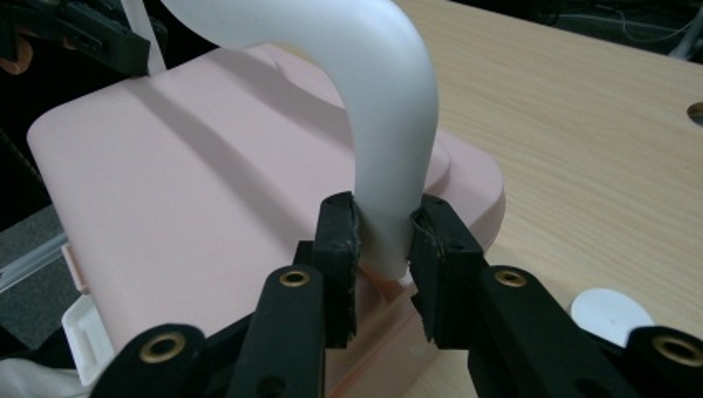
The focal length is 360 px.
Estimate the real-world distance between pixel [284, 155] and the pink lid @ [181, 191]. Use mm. ~47 millimeters.
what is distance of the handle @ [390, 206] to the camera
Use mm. ~93 millimeters.
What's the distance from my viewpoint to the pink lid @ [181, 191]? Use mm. ~154 millimeters.
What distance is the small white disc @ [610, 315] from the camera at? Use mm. ~205 millimeters.
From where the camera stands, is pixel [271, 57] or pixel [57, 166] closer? Pixel [57, 166].
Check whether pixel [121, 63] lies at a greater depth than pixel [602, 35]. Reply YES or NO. NO.
